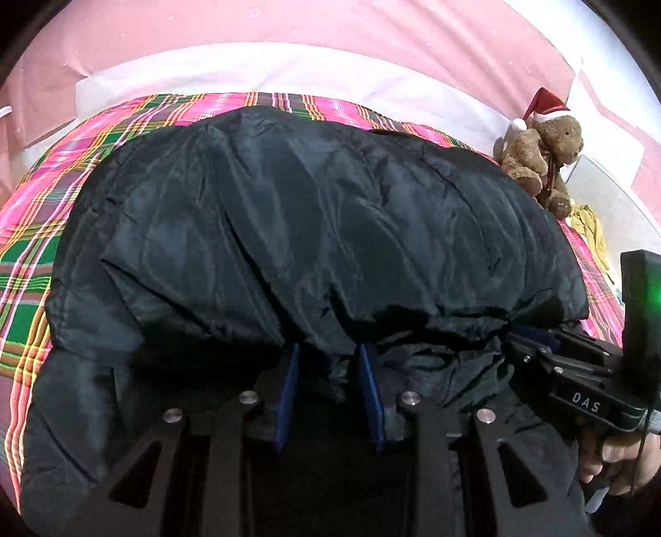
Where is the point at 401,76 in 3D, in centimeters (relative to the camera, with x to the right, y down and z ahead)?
(20.2, -56.5, 49.8)

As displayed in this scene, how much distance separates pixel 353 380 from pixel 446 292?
0.213 ft

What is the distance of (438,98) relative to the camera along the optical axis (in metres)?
0.549

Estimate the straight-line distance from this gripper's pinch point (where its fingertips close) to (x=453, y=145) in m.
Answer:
0.719

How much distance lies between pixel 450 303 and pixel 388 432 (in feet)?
0.267

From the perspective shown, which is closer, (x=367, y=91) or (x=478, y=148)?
(x=367, y=91)

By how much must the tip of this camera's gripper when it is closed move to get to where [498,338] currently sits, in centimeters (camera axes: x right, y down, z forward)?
(11.7, 0.2, 1.1)

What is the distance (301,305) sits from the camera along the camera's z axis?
10.5 centimetres

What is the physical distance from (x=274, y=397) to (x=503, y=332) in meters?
0.154

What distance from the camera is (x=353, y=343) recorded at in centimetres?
11.7

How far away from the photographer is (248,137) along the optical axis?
113 mm

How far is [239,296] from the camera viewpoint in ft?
0.332

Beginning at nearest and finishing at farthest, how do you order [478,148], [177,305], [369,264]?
[177,305], [369,264], [478,148]

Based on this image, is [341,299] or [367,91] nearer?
[341,299]

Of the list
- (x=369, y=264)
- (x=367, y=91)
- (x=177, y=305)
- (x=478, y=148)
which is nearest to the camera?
(x=177, y=305)

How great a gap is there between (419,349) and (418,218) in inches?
2.69

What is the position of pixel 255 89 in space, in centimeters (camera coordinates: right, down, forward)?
(-18.3, -49.5, 48.7)

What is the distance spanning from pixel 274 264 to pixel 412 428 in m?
0.079

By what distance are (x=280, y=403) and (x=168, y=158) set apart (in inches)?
5.09

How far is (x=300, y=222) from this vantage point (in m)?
0.109

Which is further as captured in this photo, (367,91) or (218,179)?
(367,91)

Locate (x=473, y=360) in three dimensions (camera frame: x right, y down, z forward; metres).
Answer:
(0.088, 0.046, 0.129)

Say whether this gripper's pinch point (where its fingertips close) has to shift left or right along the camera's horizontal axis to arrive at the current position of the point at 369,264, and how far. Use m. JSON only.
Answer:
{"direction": "right", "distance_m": 0.020}

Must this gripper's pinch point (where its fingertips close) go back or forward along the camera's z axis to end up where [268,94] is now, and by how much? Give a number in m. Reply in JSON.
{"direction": "forward", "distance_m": 0.350}

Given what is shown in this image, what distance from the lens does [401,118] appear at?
60.3 cm

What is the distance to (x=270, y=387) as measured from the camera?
8.1cm

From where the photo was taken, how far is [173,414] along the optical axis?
0.202 feet
